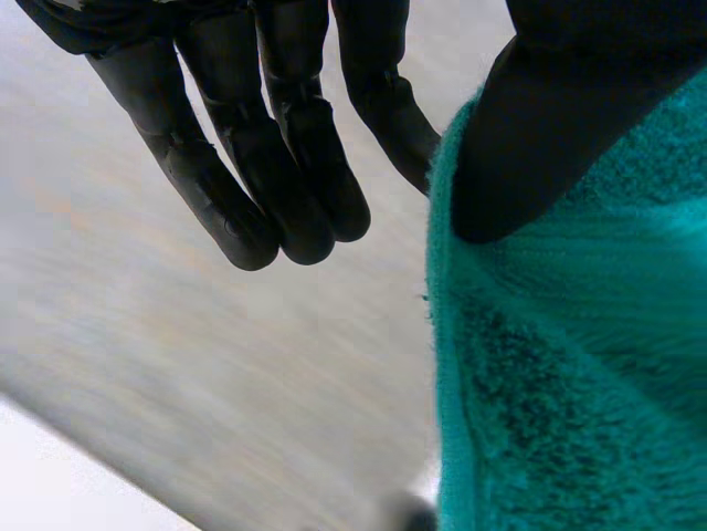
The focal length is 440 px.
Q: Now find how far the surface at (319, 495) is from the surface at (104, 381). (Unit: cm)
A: Approximately 33.3 centimeters.
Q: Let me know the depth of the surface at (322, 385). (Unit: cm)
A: Close to 59.3 centimeters.
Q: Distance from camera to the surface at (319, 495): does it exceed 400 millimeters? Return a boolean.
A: True
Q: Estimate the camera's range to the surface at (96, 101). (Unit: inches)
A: That's 20.6 inches.
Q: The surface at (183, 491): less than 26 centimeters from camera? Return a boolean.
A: False
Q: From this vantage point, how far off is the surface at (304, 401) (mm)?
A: Estimated at 595 millimeters.
